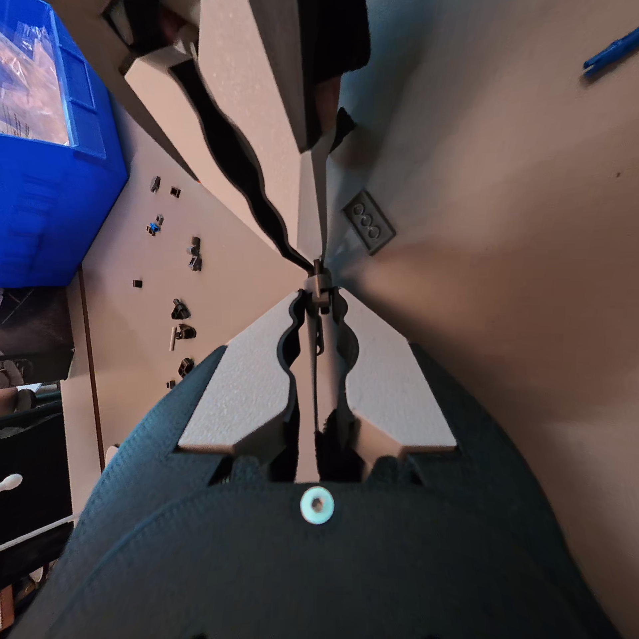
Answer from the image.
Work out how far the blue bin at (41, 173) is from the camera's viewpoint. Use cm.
26.0 cm.
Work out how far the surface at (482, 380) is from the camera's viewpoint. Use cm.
11.5 cm.
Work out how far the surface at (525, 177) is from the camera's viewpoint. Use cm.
10.5 cm.
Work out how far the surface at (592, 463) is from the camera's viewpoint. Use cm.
9.6 cm.
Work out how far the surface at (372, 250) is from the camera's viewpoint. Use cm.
14.0 cm.
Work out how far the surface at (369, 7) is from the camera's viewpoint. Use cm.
14.1 cm.
